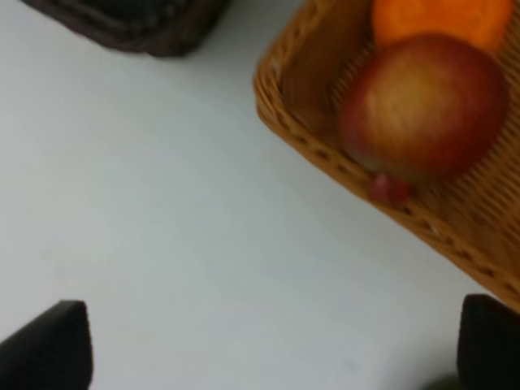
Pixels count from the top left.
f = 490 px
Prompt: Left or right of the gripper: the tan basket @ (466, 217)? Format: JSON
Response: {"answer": "right"}

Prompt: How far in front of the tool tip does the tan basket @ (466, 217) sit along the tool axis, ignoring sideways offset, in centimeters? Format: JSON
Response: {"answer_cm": 20.1}

